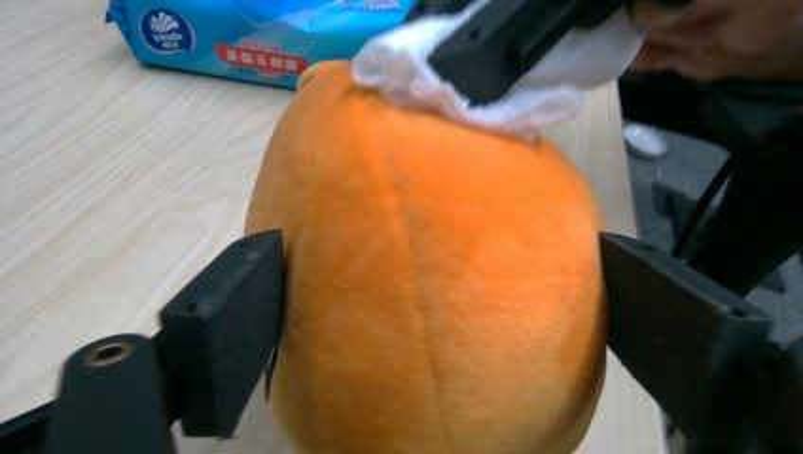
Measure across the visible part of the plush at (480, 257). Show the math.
Real span ≈ 6.6 cm
Edges: (285, 257), (599, 257)
Span in the image = 599 - 285 = 314 px
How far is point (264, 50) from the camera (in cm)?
27.0
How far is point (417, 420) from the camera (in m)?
0.069
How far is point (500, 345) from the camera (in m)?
0.070
